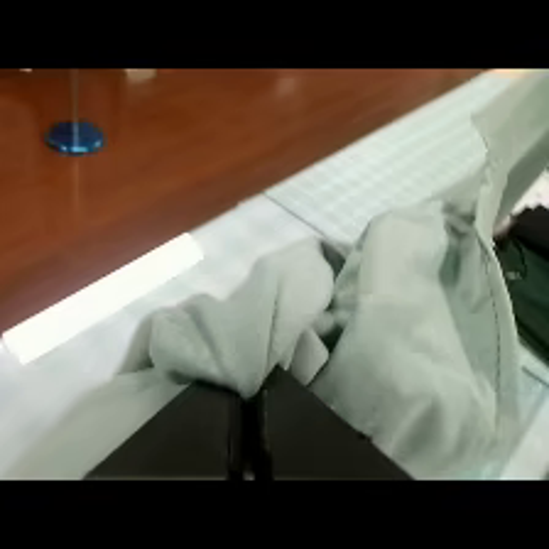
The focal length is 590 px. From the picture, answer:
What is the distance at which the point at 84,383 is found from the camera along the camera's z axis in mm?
801

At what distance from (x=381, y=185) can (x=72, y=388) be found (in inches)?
31.36

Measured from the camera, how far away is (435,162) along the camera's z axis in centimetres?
139.5

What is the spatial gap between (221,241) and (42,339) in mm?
366

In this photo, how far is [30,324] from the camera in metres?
0.852

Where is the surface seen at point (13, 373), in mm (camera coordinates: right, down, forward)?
(-326, 120, 790)

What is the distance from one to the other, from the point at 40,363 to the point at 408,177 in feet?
2.926

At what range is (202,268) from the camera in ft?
3.295

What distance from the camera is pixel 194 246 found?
1.040 metres

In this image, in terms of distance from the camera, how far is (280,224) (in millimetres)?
1128

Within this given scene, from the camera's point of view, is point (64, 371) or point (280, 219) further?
point (280, 219)

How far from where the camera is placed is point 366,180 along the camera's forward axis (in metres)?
1.279

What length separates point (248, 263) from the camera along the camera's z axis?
1.030 meters

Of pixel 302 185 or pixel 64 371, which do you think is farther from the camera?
pixel 302 185

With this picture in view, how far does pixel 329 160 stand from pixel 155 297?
22.44 inches

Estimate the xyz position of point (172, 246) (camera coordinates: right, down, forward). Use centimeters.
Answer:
(-14.6, -6.6, 103.0)

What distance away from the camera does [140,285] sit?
37.34 inches

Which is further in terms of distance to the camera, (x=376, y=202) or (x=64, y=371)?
(x=376, y=202)

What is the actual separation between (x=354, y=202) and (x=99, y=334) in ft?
1.991

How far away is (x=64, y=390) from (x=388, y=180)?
32.92 inches

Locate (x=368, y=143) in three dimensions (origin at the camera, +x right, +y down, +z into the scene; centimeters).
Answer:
(26.7, -33.4, 139.6)
